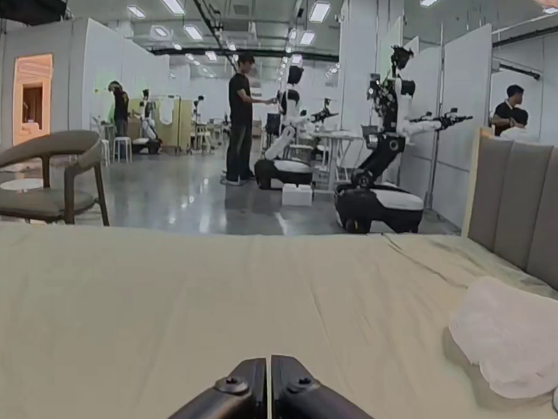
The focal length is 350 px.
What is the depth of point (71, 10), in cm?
617.9
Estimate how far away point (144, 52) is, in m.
7.024
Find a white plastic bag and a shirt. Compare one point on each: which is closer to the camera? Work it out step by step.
White plastic bag: at (523, 337), depth ~ 42.4 cm
Shirt: at (239, 110), depth ~ 425.4 cm
Depths: 42.4 < 425.4
Closer: white plastic bag
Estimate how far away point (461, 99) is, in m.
2.742
